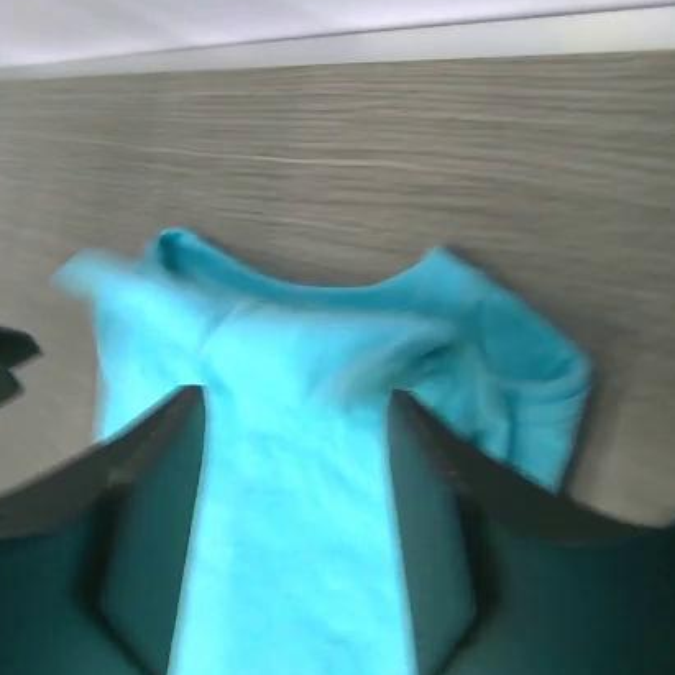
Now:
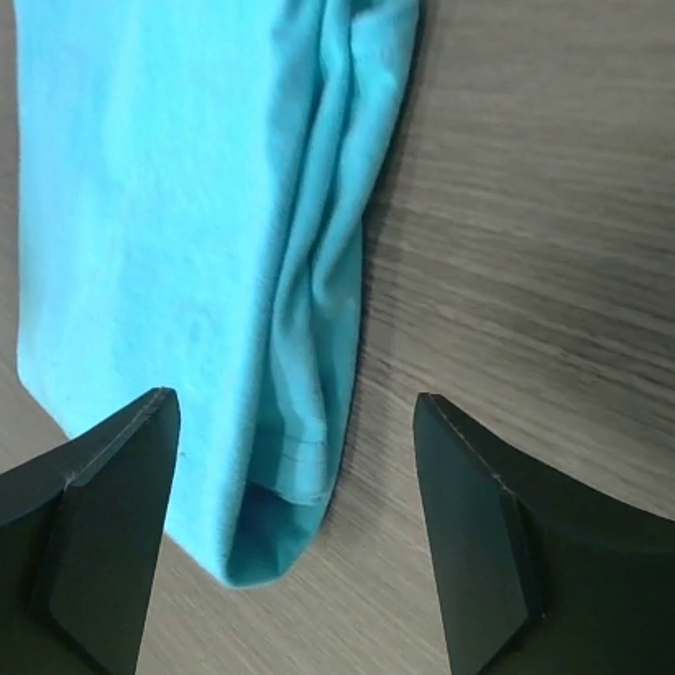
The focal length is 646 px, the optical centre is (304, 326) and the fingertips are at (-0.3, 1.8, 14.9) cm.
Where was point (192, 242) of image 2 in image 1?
[318, 563]
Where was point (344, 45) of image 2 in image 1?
[505, 418]
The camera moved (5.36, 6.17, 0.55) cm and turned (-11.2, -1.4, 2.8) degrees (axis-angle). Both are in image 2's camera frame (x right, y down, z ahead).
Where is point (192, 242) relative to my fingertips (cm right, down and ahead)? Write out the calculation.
Same point in image 1: (318, 563)
Lens distortion: small
Corrected for the turn = (318, 563) rotated by (11.2, 1.4, -2.8) degrees = (341, 427)
Parallax in y = 427 - 242 = 185 px
Pixels from centre = 427 - 326 = 101 px
Depth = (focal length * move down - pixels from centre * move ahead) / parallax = (646 * 6.17 - 101 * 0.55) / 185 = (3985.82 - 55.55) / 185 = 3930.27 / 185 = 21.2 cm
Right of the camera = (x - centre x) * depth / focal length = (192 - 304) * 21.2 / 646 = -3.7 cm
Down from the camera = (y - centre y) * depth / focal length = (242 - 326) * 21.2 / 646 = -2.8 cm
Offset = (right, down, depth) - fingertips = (-3.7, -2.8, 21.2) - (-0.3, 1.8, 14.9) = (-3.4, -4.6, 6.3) cm
Between the fingers? no
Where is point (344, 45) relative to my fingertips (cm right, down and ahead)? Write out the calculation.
Same point in image 1: (505, 418)
Lens distortion: small
Corrected for the turn = (505, 418) rotated by (11.2, 1.4, -2.8) degrees = (522, 281)
Parallax in y = 281 - 45 = 236 px
Pixels from centre = 281 - 326 = -45 px
Depth = (focal length * move down - pixels from centre * move ahead) / parallax = (646 * 6.17 - (-45) * 0.55) / 236 = (3985.82 - (-24.75)) / 236 = 4010.57 / 236 = 17.0 cm
Right of the camera = (x - centre x) * depth / focal length = (344 - 304) * 17.0 / 646 = 1.1 cm
Down from the camera = (y - centre y) * depth / focal length = (45 - 326) * 17.0 / 646 = -7.4 cm
Offset = (right, down, depth) - fingertips = (1.1, -7.4, 17.0) - (-0.3, 1.8, 14.9) = (1.4, -9.2, 2.1) cm
Between the fingers? no
